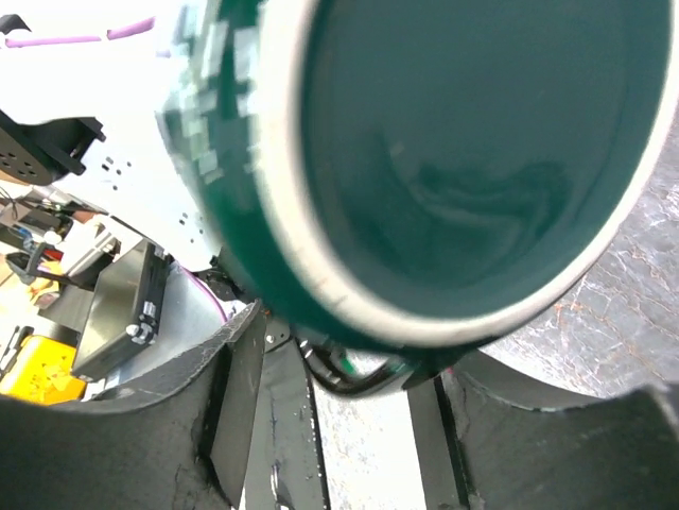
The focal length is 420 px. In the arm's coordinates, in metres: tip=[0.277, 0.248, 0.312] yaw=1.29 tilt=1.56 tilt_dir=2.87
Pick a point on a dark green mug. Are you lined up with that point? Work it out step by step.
Dark green mug: pixel (337, 180)
Where the gripper would land if lowered vertically: (536, 470)
Gap right in the image ≈ 0.056 m (measured in the arm's xy plane; from this camera angle, the point appears left of the landing spot)
Gap up in the image ≈ -0.042 m (measured in the arm's xy plane; from this camera angle, the point appears above the landing spot)
Image right, in the arm's axes = (cos(yaw), sin(yaw)) = (cos(1.29), sin(1.29)) = (0.277, 0.961)
Image up, in the arm's axes = (-sin(yaw), cos(yaw)) = (-0.961, 0.277)
Move = gap right × image right + gap up × image up = 0.056 × (0.277, 0.961) + (-0.042) × (-0.961, 0.277) = (0.056, 0.042) m
Target = tip + move = (0.277, 0.248) + (0.056, 0.042) = (0.333, 0.290) m
Length of the move = √(0.056² + 0.042²) = 0.070 m
Lined up (within 0.02 m)? 0.070 ≥ 0.02, so no
